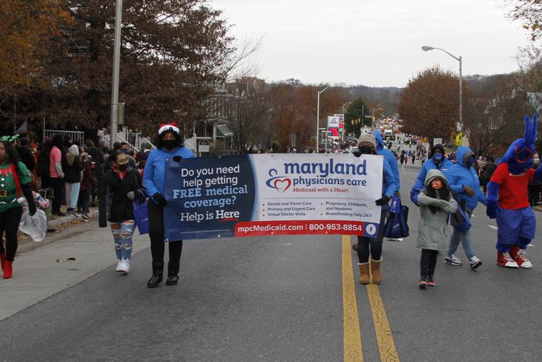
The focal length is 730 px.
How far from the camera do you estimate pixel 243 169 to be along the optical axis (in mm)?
8863

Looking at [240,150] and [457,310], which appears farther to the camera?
[240,150]

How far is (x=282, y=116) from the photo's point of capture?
6878 centimetres

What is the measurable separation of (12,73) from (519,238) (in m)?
11.1

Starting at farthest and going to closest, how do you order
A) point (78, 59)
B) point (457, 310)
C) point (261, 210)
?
1. point (78, 59)
2. point (261, 210)
3. point (457, 310)

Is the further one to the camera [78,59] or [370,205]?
[78,59]

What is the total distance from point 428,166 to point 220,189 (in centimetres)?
311

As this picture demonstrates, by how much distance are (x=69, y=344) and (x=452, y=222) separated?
5.69 meters

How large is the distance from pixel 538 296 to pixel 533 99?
198 ft

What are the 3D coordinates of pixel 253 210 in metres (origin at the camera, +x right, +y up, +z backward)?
(-0.22, -0.36, -8.81)

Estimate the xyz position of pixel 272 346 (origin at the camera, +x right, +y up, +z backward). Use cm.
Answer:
(1, -138, -605)

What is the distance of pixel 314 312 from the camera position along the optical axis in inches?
286

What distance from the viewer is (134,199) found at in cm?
920

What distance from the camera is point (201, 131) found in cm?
6538

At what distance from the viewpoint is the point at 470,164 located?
10.4 meters

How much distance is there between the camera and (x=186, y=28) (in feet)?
85.7

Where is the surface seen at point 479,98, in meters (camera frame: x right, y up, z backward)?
(15.78, 6.25, -55.86)

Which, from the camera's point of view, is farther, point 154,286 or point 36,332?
point 154,286

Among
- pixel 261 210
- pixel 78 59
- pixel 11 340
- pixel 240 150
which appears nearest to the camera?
pixel 11 340

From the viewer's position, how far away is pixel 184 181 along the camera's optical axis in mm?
8666

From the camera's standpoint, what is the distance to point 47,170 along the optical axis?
16759mm

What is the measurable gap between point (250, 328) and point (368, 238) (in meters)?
2.55

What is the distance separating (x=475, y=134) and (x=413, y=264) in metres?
45.5
